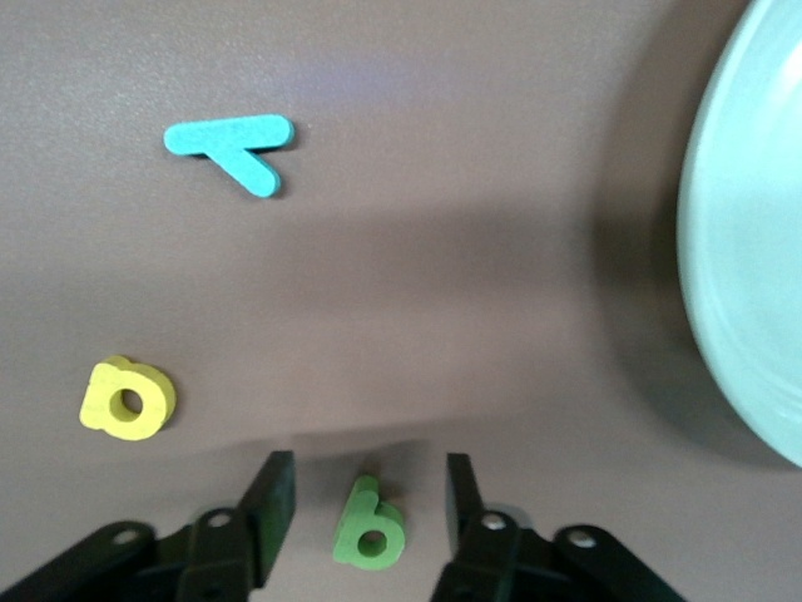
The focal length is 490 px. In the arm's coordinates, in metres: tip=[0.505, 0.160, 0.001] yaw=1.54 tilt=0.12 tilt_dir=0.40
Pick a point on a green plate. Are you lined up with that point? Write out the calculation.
Green plate: pixel (753, 251)
Where the gripper would land: (372, 466)
Gap right in the image ~ 0.125 m
Gap up in the image ~ 0.075 m
Image right, in the arm's axes = (cos(yaw), sin(yaw)) = (cos(1.54), sin(1.54)) = (0.031, 1.000)
Image up, in the arm's axes = (-sin(yaw), cos(yaw)) = (-1.000, 0.031)
Move = gap right * image right + gap up * image up = 0.125 * (0.031, 1.000) + 0.075 * (-1.000, 0.031) = (-0.071, 0.127) m
New position = tip + move = (0.505, 0.160) + (-0.071, 0.127) = (0.434, 0.287) m
Length of the move = sqrt((-0.071)**2 + 0.127**2) = 0.145 m
Lined up (within 0.02 m)? 0.145 >= 0.02, so no
